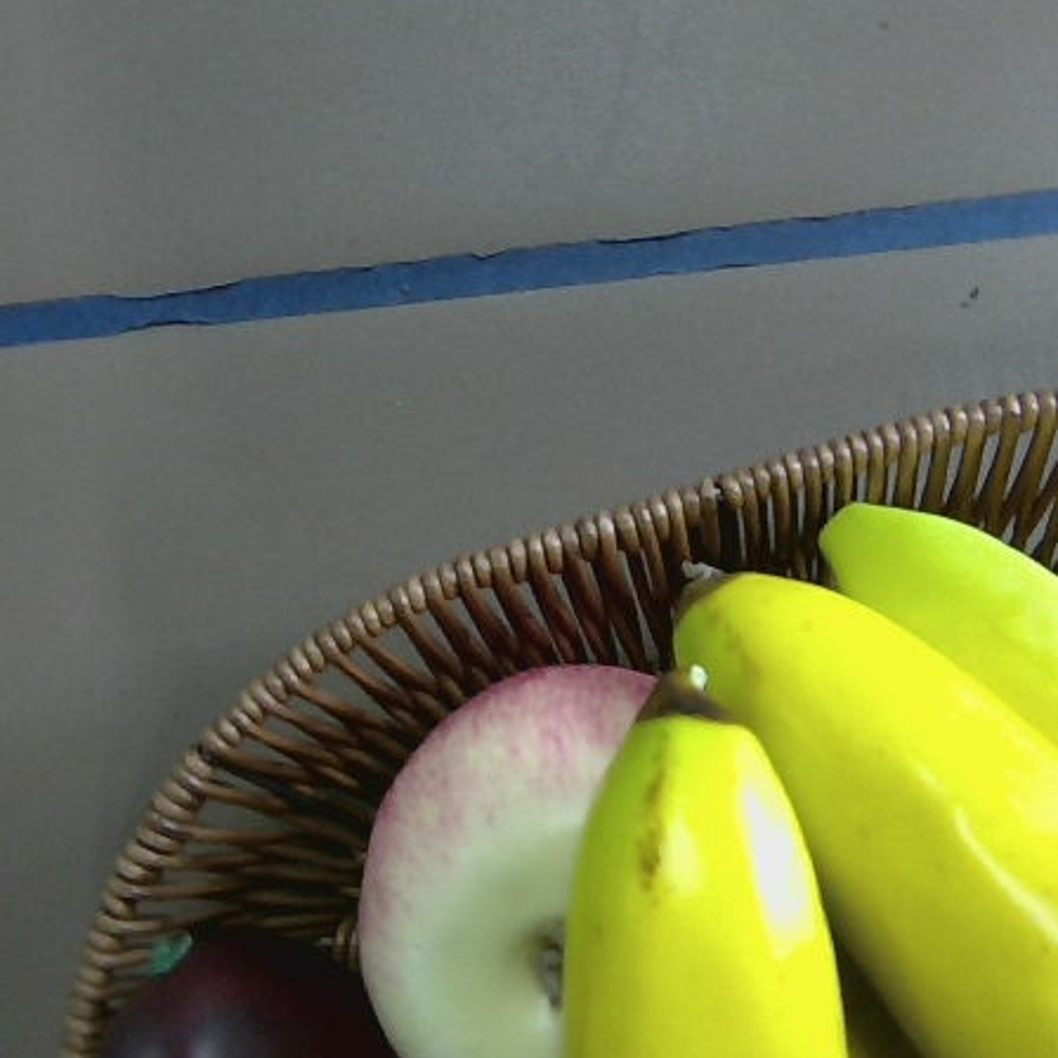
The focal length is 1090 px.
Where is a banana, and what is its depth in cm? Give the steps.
Pixel: (702, 993)
Opposite edges: (575, 891), (815, 891)
Size in pixels = 815 - 575 = 240 px
True size ≈ 3.1 cm
Depth = focal length · true size / size in pixels = 1090 · 3.1 / 240 = 14.1 cm
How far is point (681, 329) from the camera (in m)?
0.25
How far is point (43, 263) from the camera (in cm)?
25.6
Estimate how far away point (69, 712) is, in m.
0.25
